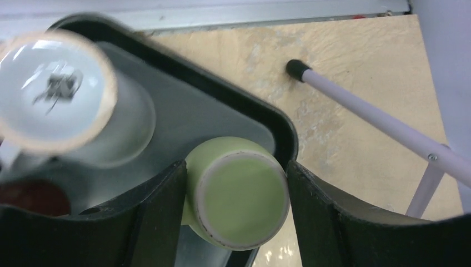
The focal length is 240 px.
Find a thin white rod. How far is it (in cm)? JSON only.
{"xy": [377, 119], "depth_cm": 18.2}
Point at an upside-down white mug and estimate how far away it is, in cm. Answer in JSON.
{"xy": [55, 89], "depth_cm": 13.4}
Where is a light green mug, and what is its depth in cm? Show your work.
Pixel: (239, 194)
Edges: (186, 190), (288, 197)
Size in the image = √((288 − 186)² + (197 − 190)²) = 102 px
Real size ≈ 5.6 cm
Distance from the camera = focal length × real size / size in the image = 240 × 5.6 / 102 = 13.2 cm
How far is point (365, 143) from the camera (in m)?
0.281
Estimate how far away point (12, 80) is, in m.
0.125
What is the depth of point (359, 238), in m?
0.061
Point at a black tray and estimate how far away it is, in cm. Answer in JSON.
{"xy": [222, 89], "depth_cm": 22.8}
